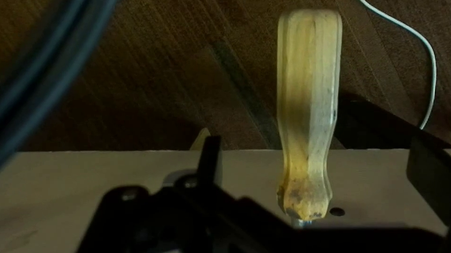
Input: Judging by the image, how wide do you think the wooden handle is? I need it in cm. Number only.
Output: 3.4
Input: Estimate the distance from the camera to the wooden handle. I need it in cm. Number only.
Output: 18.4
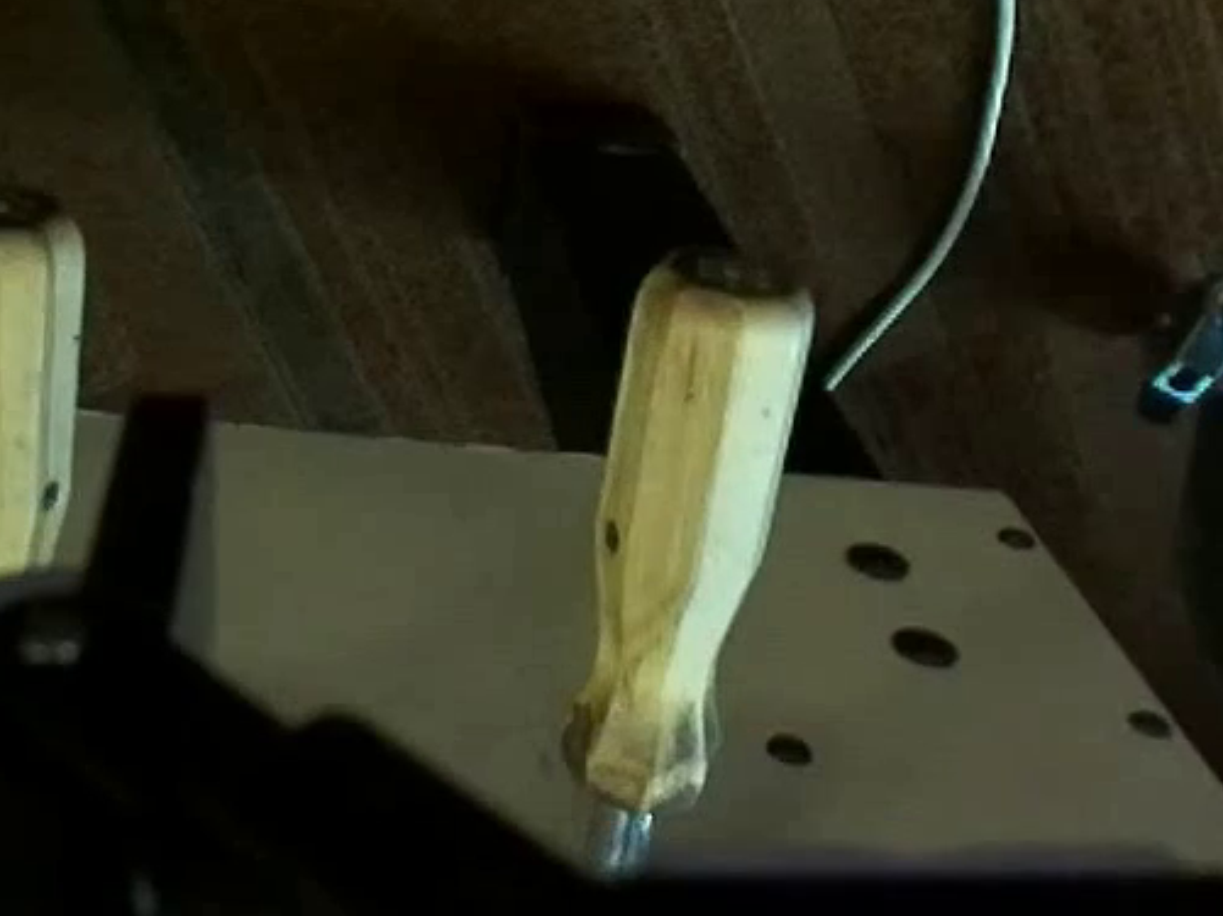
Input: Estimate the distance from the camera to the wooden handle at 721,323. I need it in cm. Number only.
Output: 35.0
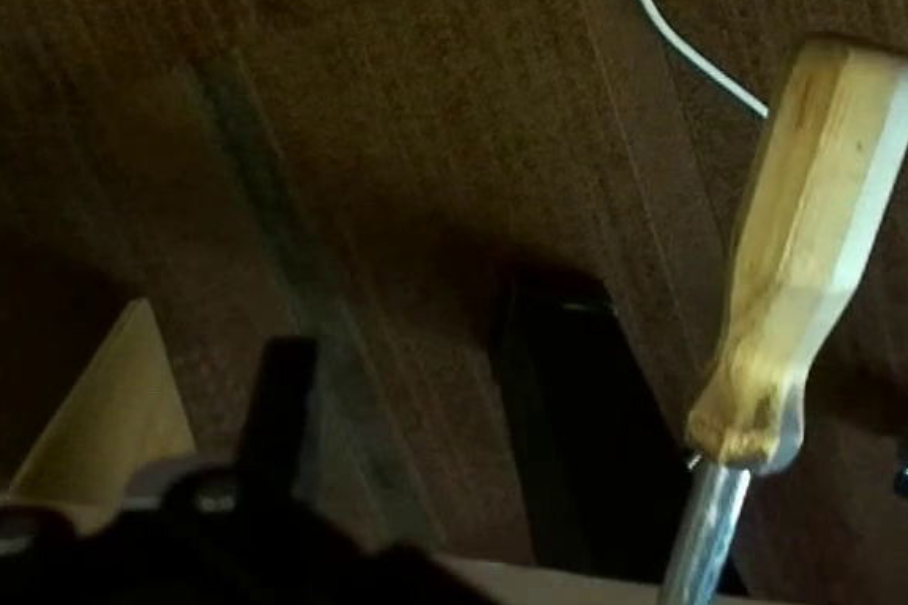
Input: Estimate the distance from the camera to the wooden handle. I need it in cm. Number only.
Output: 30.0
